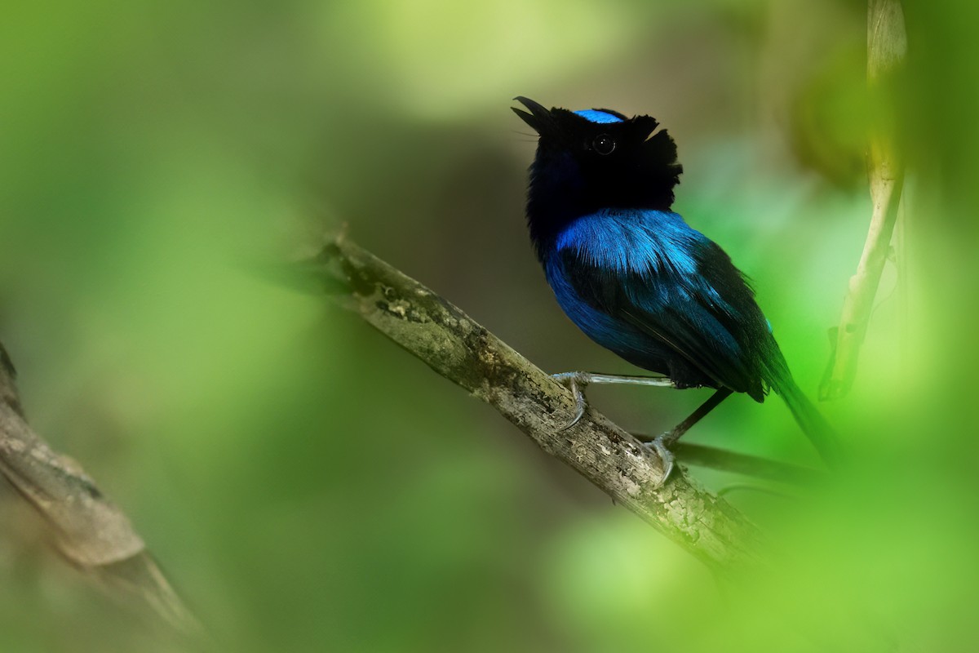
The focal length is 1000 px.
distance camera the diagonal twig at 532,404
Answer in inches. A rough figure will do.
9 in.
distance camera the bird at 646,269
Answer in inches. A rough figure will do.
10 in.
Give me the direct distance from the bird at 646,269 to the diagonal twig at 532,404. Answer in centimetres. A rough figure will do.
4 cm.
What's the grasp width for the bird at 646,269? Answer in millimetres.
50 mm.
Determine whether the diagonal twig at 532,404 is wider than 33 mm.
No.
